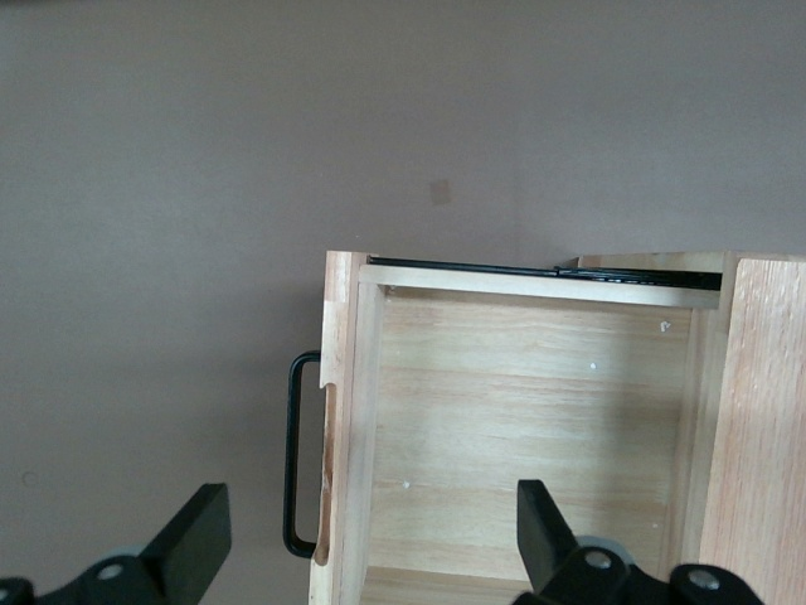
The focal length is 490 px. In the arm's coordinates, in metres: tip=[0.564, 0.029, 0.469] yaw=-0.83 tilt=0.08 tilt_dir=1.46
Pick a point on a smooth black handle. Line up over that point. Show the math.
Smooth black handle: at (297, 547)
Where the gripper would land: (406, 338)
Error right in the image ~ -0.087 m
Error up in the image ~ -0.160 m
Image right, in the arm's axes = (cos(yaw), sin(yaw)) = (cos(-0.83), sin(-0.83)) = (0.675, -0.738)
Image up, in the arm's axes = (-sin(yaw), cos(yaw)) = (0.738, 0.675)
Move = error right * image right + error up * image up = -0.087 * (0.675, -0.738) + (-0.160) * (0.738, 0.675) = (-0.177, -0.044) m
Goal = tip + move = (0.564, 0.029) + (-0.177, -0.044) = (0.387, -0.015) m
Length of the move = sqrt((-0.177)**2 + (-0.044)**2) = 0.182 m
Lined up before the move (within 0.02 m)? 0.182 >= 0.02, so no
